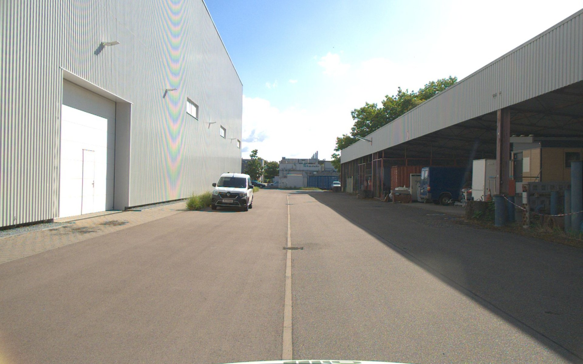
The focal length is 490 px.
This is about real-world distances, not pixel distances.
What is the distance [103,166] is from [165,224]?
5428mm

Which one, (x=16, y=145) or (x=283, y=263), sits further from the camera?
(x=16, y=145)

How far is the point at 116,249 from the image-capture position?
10236mm

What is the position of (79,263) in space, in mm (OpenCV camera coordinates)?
(-3716, 1378, 8383)

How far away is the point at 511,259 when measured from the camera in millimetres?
9320

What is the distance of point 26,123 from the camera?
12.6 metres

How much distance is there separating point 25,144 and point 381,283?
10.0 meters

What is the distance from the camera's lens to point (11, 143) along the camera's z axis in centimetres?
1197

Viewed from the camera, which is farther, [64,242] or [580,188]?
[580,188]

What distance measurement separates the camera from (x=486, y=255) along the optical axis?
9929mm

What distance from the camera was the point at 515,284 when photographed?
722 centimetres

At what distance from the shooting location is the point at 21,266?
26.4ft

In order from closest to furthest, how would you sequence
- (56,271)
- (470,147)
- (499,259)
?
1. (56,271)
2. (499,259)
3. (470,147)

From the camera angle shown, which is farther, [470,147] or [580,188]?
[470,147]

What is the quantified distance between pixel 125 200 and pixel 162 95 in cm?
714

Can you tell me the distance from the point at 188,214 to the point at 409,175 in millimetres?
21472

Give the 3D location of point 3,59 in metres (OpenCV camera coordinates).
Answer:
(-6.88, -2.67, 11.53)

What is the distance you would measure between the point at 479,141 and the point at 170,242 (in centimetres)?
3399

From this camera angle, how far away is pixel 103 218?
17.0 metres

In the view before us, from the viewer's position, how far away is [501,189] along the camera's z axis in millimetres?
17563

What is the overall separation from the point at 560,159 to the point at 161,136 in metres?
18.7

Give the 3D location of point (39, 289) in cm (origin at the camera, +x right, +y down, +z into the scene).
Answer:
(-340, 139, 650)

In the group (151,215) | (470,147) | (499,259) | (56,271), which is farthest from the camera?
(470,147)
